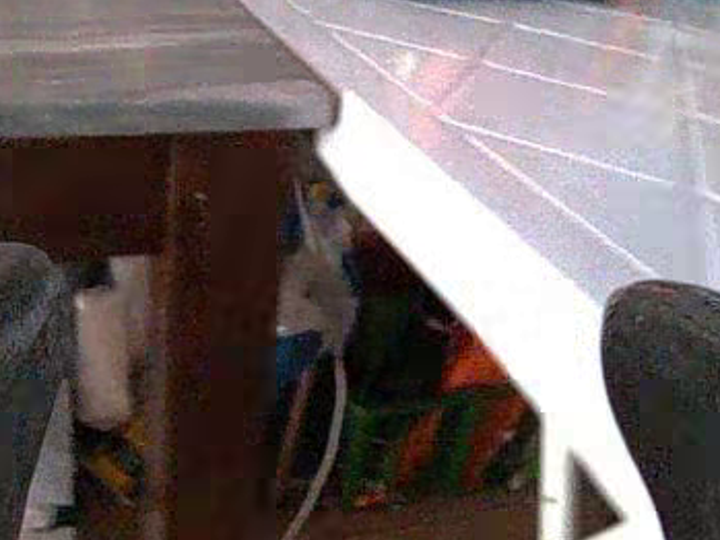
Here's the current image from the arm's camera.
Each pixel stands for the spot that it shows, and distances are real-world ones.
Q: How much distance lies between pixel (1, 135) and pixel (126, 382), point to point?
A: Approximately 62.8 centimeters.
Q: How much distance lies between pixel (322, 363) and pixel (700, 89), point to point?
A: Approximately 52.1 centimeters.
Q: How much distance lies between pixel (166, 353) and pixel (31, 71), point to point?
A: Approximately 17.1 centimeters.
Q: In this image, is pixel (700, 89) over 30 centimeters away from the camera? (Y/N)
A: Y.
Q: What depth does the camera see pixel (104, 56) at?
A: Somewhere near 37.0 centimeters.
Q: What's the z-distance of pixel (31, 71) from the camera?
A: It's roughly 34.2 centimeters from the lens.
